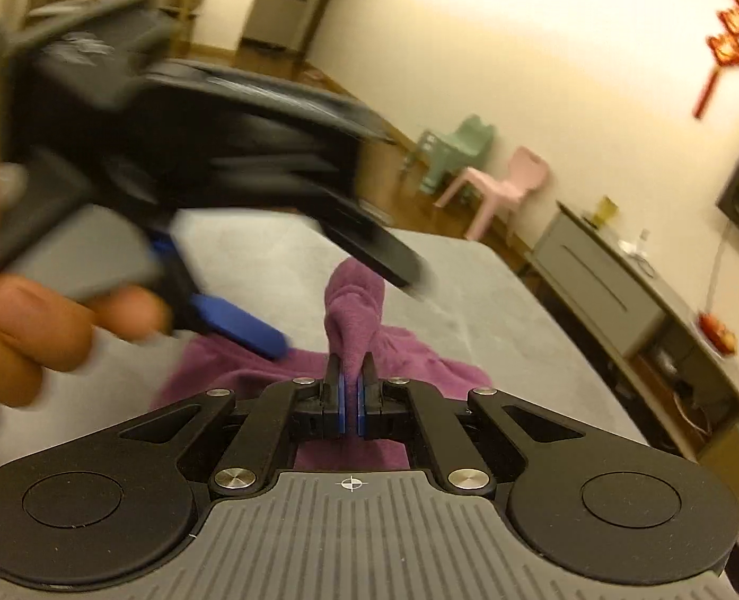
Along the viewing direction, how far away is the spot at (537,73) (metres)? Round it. It's about 1.9 m away.
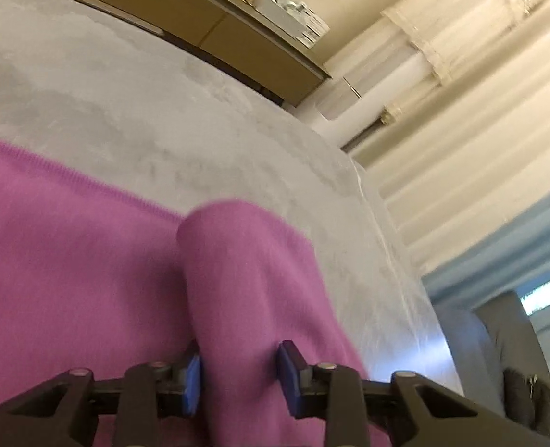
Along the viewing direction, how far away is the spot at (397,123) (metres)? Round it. It's about 1.9 m away.
